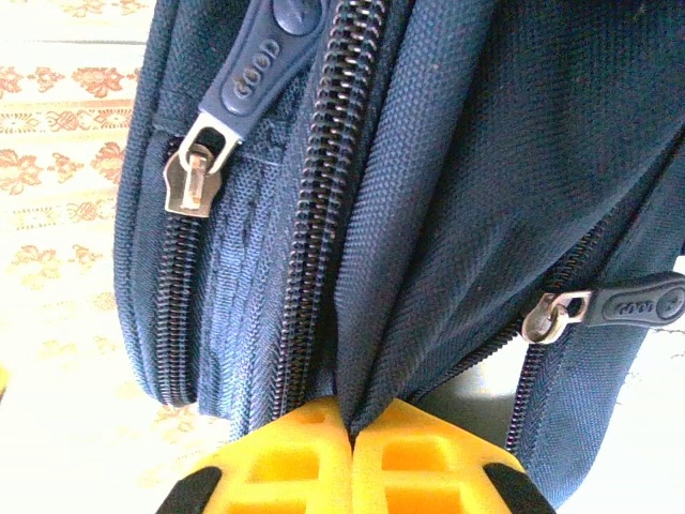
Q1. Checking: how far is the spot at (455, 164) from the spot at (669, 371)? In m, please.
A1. 0.125 meters

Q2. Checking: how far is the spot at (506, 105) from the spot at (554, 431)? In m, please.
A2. 0.086 meters

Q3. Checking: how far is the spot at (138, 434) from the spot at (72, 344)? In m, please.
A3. 0.168 meters

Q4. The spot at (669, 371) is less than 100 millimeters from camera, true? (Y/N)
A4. N

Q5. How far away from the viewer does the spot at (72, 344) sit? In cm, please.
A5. 60.5 centimeters

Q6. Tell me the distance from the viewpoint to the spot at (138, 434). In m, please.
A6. 0.633 meters

